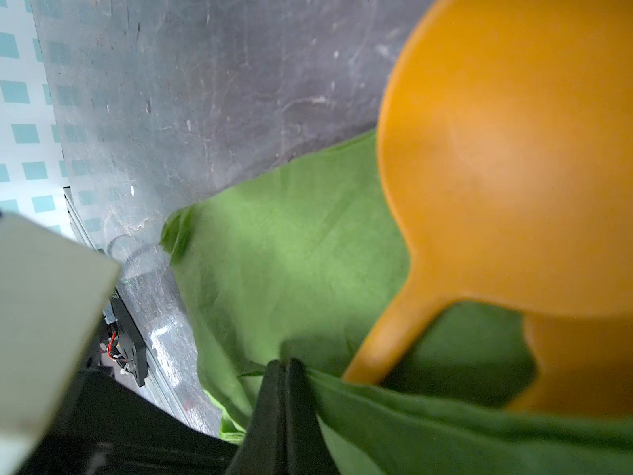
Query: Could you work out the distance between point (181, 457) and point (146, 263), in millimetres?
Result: 144
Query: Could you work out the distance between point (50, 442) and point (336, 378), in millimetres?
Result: 90
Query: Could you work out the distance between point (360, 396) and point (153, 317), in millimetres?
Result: 211
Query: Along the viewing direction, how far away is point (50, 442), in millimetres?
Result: 74
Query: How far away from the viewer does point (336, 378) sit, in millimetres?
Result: 76
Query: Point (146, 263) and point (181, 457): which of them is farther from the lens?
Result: point (146, 263)
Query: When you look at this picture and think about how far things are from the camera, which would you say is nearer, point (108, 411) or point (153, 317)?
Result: point (108, 411)
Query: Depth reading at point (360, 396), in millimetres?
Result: 69
